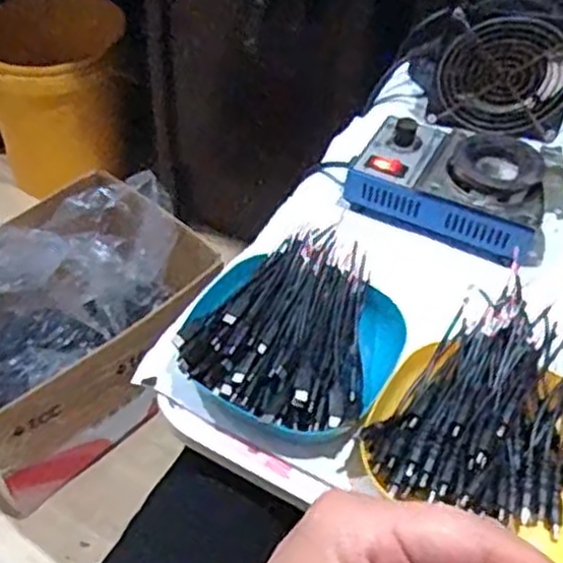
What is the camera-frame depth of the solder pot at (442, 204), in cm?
61.5
